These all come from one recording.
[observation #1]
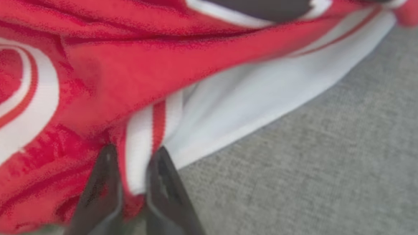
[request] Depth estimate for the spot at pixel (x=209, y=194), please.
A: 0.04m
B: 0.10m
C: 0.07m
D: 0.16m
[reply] B
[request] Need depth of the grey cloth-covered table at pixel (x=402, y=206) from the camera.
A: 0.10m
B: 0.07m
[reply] A
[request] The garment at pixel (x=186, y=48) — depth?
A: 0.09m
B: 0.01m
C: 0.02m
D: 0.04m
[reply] A
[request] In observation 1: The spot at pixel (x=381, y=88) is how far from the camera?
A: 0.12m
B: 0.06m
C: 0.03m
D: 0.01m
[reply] A
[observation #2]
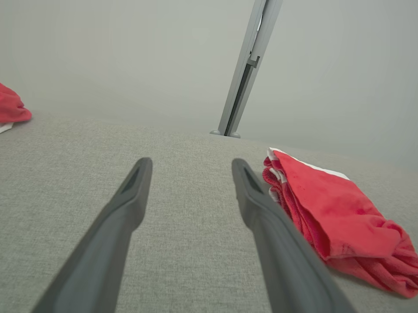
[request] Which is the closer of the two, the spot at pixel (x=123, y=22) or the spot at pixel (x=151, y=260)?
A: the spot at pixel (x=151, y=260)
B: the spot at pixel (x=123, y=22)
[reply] A
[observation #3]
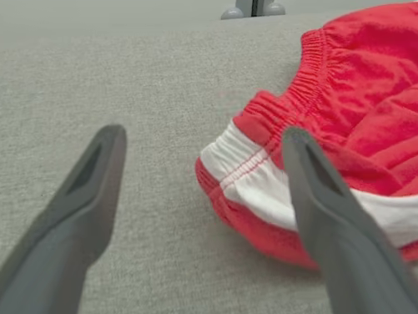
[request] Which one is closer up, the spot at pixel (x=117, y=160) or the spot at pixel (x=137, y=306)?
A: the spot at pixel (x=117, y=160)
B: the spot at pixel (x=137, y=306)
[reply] A
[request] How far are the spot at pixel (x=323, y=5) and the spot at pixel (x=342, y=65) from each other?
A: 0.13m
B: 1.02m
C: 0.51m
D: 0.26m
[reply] C
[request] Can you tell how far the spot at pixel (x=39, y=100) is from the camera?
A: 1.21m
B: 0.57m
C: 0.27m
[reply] C
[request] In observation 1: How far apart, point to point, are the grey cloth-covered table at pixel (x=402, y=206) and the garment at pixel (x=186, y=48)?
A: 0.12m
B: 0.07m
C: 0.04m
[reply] B
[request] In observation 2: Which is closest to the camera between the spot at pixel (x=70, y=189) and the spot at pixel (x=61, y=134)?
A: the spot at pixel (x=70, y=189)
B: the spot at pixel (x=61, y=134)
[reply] A
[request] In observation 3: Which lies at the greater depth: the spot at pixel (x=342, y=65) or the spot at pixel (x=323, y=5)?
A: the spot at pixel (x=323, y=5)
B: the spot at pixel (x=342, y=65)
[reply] A
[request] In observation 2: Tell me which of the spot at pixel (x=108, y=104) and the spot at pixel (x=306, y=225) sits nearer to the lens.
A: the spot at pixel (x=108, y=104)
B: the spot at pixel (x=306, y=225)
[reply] B
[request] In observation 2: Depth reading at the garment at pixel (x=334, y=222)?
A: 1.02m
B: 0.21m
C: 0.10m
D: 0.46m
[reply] B
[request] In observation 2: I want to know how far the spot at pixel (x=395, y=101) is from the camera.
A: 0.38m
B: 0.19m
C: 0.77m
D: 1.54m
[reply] C
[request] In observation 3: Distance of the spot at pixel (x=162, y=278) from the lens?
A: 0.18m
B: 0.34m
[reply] A
